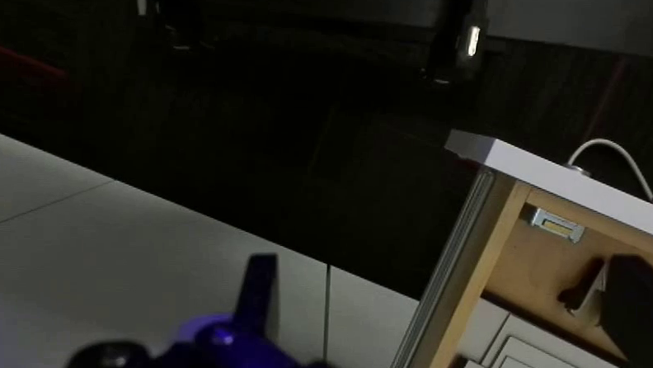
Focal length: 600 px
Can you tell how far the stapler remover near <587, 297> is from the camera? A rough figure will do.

Approx. 50 centimeters.

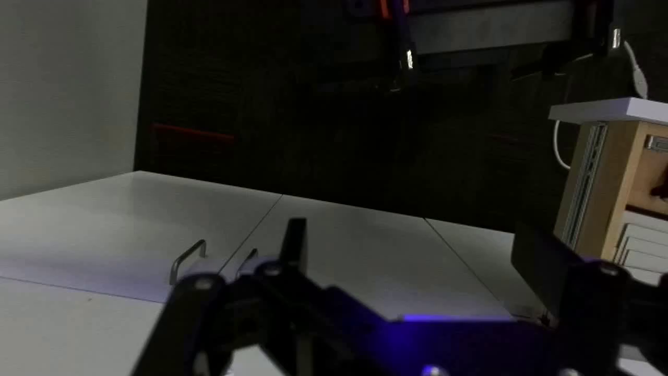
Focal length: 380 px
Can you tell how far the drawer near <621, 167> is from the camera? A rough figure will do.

Approx. 44 centimeters.

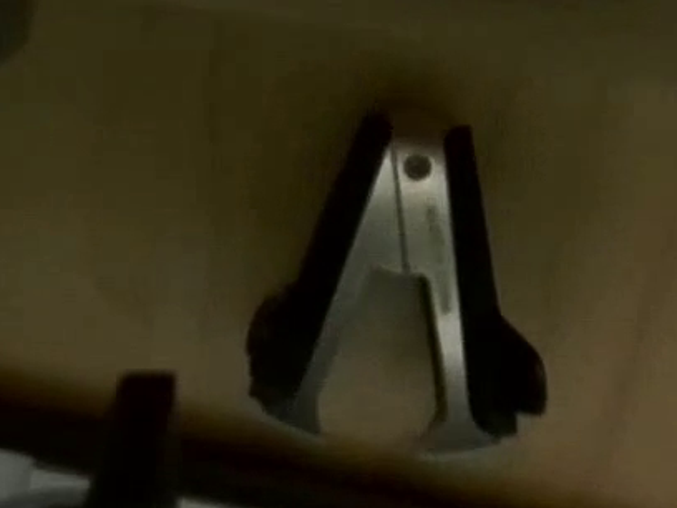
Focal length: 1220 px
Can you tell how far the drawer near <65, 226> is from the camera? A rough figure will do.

Approx. 21 centimeters.

